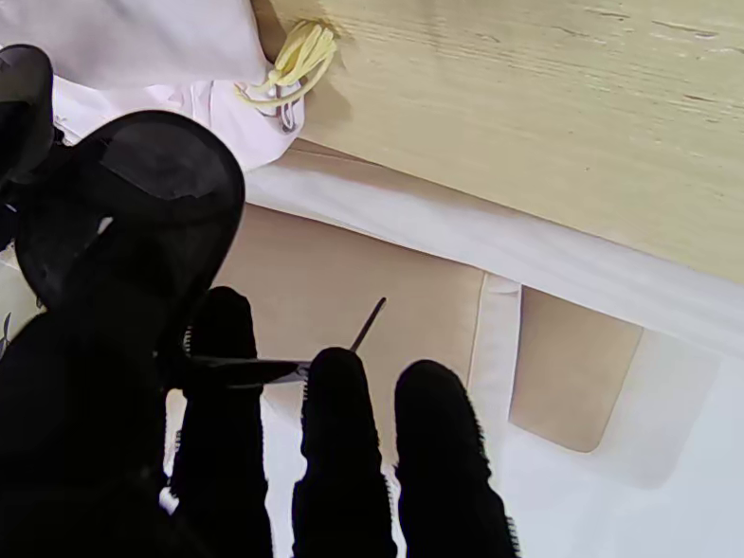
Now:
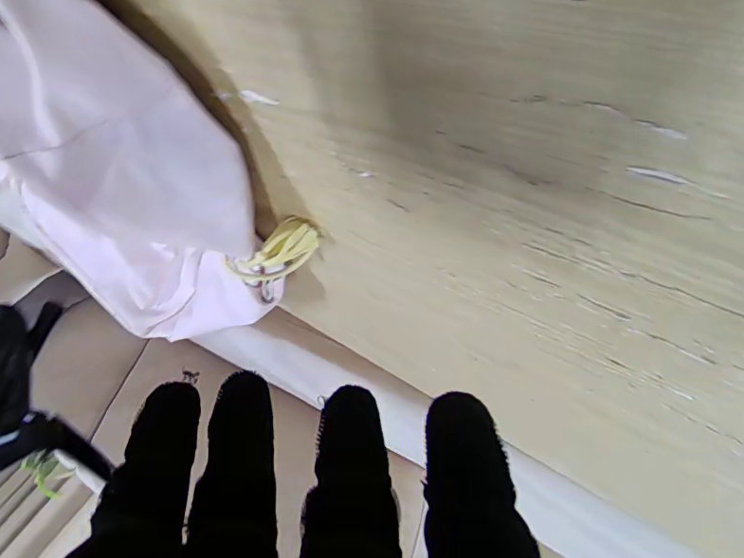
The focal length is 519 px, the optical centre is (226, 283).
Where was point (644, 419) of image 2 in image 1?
[724, 158]
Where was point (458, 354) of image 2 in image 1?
[504, 139]
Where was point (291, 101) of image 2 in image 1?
out of view
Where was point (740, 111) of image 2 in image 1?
out of view
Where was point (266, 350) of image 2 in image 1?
[296, 186]
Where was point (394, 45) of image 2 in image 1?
out of view
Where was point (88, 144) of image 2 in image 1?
out of view
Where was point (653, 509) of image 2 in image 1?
[724, 256]
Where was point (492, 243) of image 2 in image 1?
out of view
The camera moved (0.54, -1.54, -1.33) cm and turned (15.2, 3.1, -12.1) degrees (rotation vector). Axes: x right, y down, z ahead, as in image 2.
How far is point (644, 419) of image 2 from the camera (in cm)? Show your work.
In image 1: (724, 158)
Lens distortion: too large to triangulate
Depth by eye ≈ 28.5 cm
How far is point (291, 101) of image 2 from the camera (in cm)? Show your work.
In image 1: out of view, so can't triangulate
Depth by eye ≈ 26.9 cm
